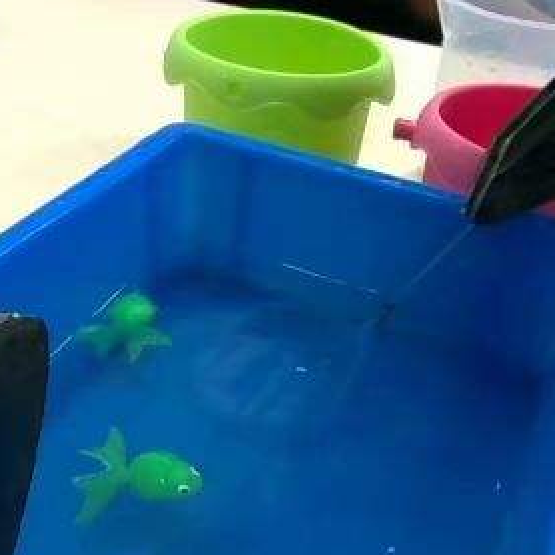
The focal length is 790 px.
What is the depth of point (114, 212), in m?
0.304
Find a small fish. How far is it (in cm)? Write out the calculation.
Location: (154, 474)
Edge pixels: (72, 482), (174, 455)
Size in pixels = sqrt((174 - 72)^2 + (482 - 455)^2) = 106 px
True size ≈ 3.5 cm
Distance = focal length * true size / size in pixels = 790 * 3.5 / 106 = 26.1 cm
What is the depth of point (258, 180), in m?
0.318
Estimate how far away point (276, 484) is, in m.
0.267
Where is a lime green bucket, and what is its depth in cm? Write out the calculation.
Location: (270, 74)
Edge pixels: (169, 46), (387, 103)
Size in pixels = sqrt((387 - 169)^2 + (103 - 46)^2) = 225 px
True size ≈ 10.7 cm
Distance = focal length * true size / size in pixels = 790 * 10.7 / 225 = 37.6 cm
